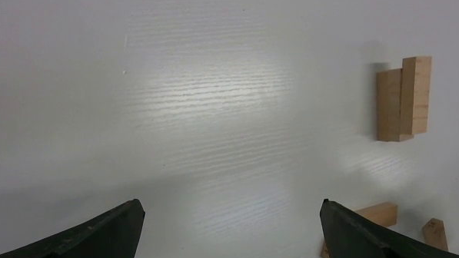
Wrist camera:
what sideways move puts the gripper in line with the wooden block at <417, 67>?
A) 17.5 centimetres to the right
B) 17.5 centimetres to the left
A) 17.5 centimetres to the right
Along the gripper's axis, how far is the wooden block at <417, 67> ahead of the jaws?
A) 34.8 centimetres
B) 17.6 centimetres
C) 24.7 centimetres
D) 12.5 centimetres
B) 17.6 centimetres
